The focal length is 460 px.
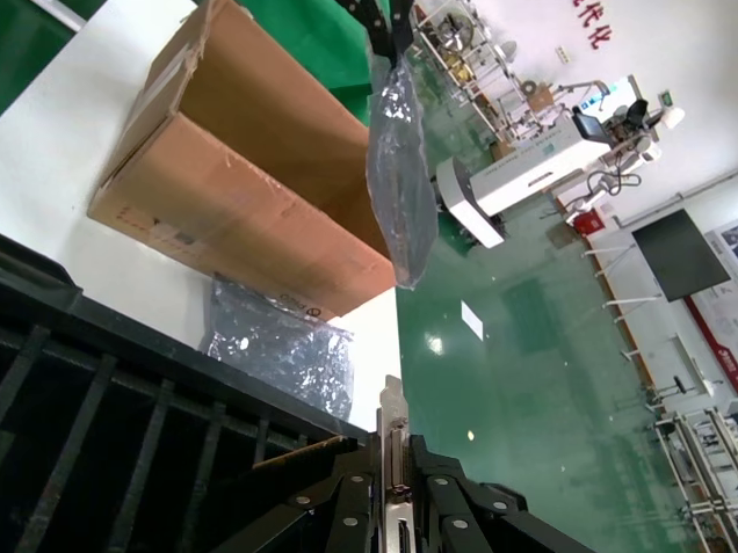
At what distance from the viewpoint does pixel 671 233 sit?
20.816ft

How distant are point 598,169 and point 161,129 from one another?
3.327m

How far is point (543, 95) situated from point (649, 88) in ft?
5.934

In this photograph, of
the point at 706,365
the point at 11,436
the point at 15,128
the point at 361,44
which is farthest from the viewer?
the point at 706,365

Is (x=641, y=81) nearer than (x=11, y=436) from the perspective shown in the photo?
No

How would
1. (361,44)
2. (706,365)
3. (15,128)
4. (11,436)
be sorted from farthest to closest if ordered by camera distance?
(706,365) → (361,44) → (15,128) → (11,436)

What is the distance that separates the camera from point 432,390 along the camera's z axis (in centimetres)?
224.7

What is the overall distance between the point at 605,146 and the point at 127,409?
10.900 feet

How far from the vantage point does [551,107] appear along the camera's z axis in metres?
5.829

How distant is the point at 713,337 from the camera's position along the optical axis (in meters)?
5.807

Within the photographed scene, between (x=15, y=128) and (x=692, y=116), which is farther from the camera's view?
(x=692, y=116)

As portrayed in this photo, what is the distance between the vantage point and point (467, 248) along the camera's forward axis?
3538 millimetres

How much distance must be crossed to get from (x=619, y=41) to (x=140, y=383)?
24.161ft

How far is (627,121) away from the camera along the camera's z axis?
301.8 cm

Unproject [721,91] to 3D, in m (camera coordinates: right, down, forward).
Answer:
(4.772, -2.518, 6.098)

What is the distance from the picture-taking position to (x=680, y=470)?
5.338m

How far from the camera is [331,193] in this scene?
745 millimetres

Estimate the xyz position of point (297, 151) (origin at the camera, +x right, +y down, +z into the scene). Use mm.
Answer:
(-106, -186, 676)

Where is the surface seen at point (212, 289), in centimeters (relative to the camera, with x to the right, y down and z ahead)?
(-17.6, 1.4, 51.1)

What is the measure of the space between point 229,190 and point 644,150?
317.9cm

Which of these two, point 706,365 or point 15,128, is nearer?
point 15,128

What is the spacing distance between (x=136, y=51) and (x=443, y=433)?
1990 mm

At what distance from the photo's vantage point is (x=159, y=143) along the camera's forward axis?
38.2 centimetres
